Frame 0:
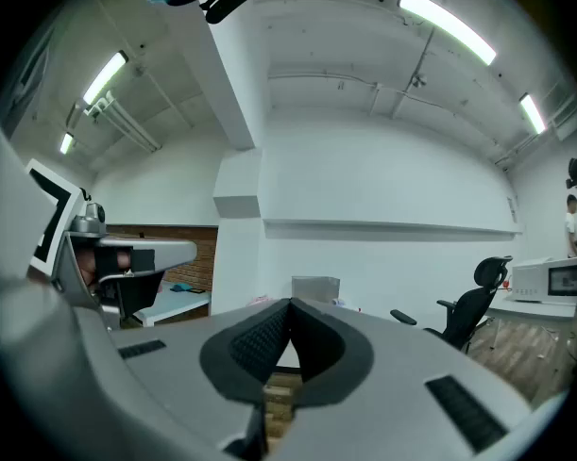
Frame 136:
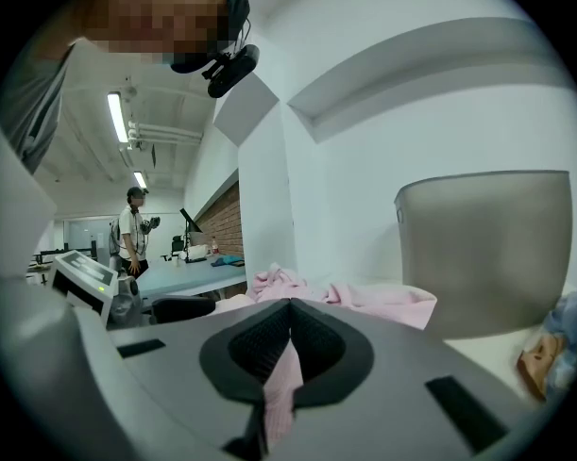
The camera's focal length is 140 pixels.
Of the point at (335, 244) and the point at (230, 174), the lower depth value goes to the point at (335, 244).
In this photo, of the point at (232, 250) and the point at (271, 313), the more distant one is the point at (232, 250).
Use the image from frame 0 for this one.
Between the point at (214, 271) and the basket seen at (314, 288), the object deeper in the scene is the point at (214, 271).
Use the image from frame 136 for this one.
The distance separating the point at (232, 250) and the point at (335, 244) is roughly 111.9 cm.
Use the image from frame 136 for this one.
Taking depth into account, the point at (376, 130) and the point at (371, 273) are 49.1 cm apart.
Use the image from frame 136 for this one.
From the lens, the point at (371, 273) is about 43.2 cm away.
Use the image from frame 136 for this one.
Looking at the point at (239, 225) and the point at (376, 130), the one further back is the point at (239, 225).
